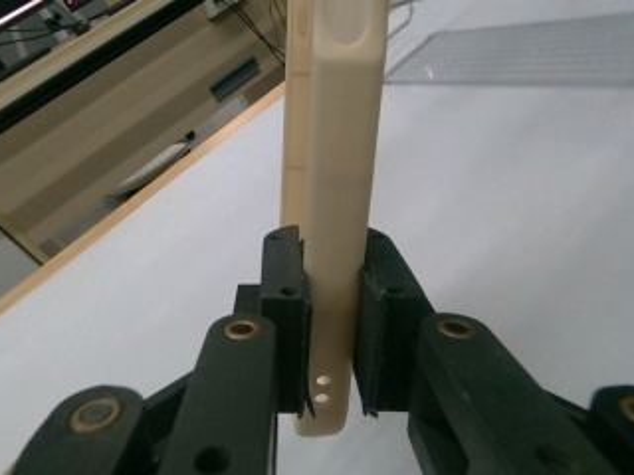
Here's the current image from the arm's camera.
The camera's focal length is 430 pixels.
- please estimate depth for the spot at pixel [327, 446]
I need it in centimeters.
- roughly 17.5 centimeters
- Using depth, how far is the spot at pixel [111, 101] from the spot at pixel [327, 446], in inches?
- roughly 55.0 inches
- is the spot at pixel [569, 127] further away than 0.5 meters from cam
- no
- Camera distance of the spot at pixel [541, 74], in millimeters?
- roughly 311 millimeters
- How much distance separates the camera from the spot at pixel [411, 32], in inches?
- roughly 18.5 inches
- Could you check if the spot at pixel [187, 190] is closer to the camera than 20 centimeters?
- no
